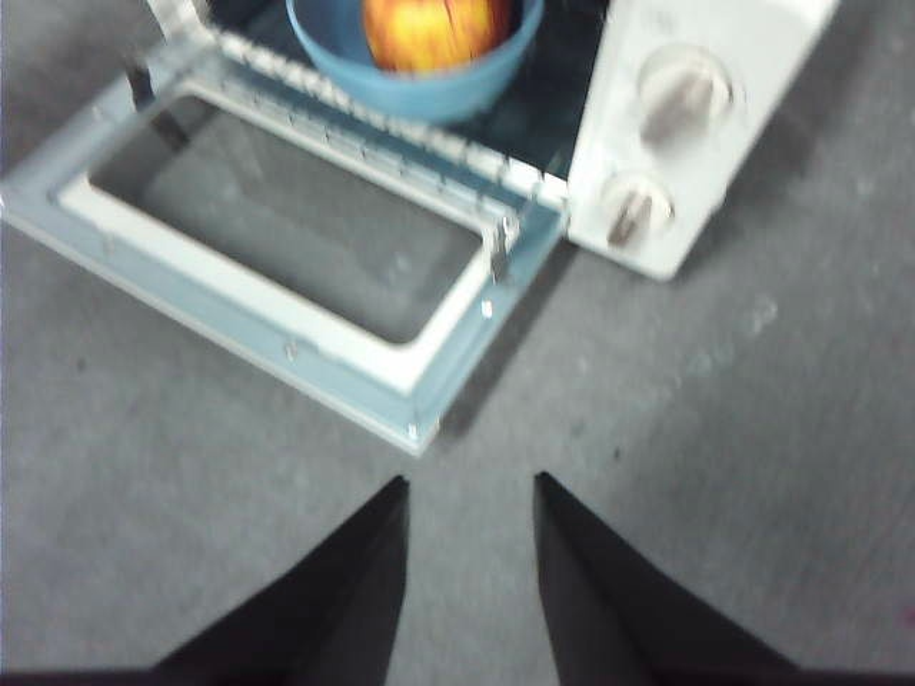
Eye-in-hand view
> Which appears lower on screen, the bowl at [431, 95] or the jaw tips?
the jaw tips
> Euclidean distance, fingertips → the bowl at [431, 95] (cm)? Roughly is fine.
22 centimeters
